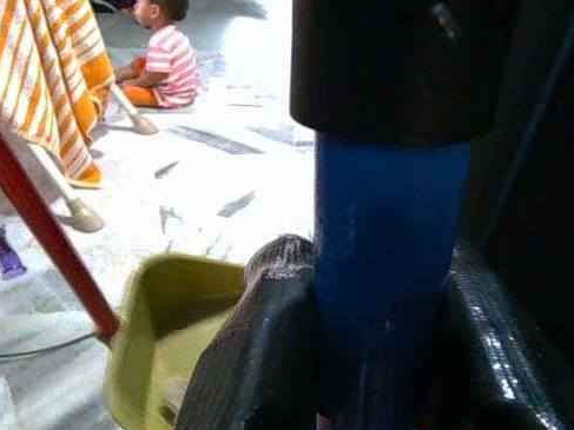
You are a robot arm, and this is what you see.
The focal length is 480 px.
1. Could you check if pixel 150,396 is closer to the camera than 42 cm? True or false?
False.
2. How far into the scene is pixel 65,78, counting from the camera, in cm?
122.8 cm.
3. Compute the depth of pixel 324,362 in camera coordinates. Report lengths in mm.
74 mm.
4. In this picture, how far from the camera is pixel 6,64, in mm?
1091 mm.
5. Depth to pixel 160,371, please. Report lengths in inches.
26.6 in.
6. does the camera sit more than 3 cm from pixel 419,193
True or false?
True.
